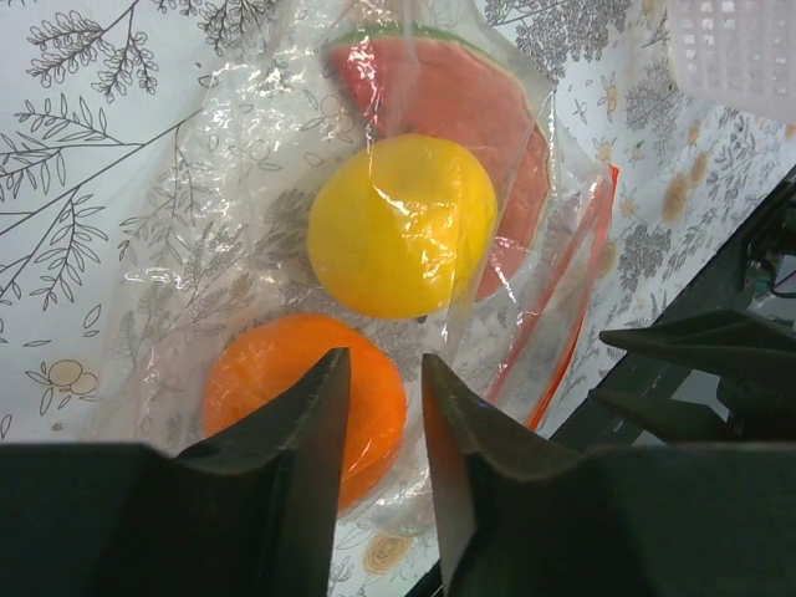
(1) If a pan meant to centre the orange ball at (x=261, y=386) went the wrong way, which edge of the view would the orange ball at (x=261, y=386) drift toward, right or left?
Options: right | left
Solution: left
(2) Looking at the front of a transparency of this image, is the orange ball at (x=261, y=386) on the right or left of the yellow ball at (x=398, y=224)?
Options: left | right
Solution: left
